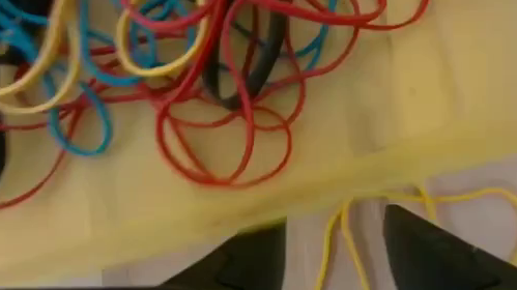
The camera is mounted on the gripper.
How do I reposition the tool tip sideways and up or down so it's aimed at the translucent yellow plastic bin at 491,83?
right by 6.3 centimeters, up by 3.9 centimeters
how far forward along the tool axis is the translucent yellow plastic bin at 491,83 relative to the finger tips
about 3.9 centimeters
